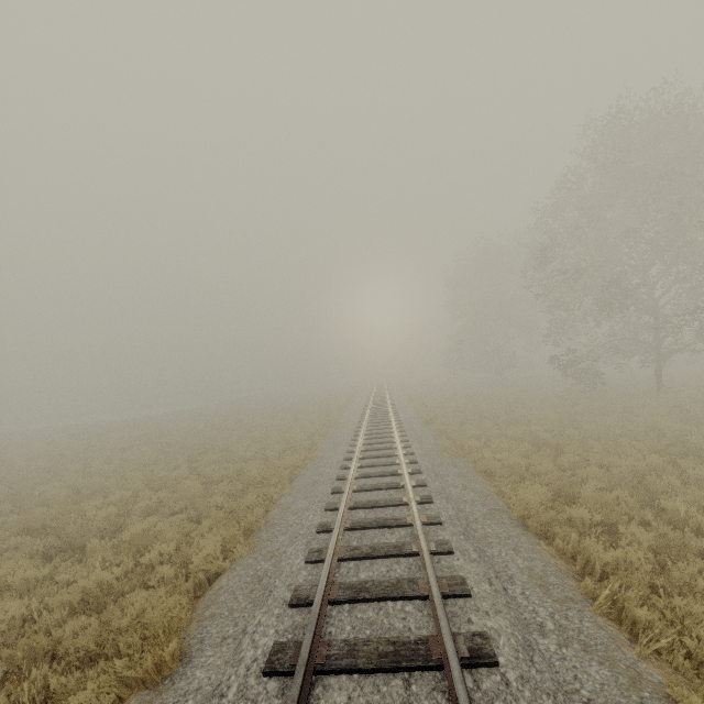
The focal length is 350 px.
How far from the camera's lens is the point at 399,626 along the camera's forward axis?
14.2ft

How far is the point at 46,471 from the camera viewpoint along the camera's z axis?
16500 millimetres

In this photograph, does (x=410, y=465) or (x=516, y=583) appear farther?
(x=410, y=465)

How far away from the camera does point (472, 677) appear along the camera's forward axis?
354cm

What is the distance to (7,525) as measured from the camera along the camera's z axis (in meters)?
10.1

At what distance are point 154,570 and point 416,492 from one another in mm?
5888

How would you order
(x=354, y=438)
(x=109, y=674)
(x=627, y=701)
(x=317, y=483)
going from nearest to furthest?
(x=627, y=701) → (x=109, y=674) → (x=317, y=483) → (x=354, y=438)

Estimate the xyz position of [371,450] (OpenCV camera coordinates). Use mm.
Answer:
(734, 3756, 13430)

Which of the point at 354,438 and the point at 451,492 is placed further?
the point at 354,438

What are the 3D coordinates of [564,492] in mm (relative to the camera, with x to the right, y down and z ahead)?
(5036, 3318, 8328)

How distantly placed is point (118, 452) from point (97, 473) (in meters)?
4.98

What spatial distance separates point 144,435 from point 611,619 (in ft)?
96.6

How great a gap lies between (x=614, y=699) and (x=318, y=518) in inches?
216

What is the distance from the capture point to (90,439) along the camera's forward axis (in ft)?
91.5

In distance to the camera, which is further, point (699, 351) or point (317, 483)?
point (699, 351)

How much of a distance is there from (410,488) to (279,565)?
3449 mm

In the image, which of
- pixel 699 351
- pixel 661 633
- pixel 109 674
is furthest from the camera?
pixel 699 351

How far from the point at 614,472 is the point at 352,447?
865 centimetres

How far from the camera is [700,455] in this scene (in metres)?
10.0

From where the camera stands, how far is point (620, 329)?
88.2 ft
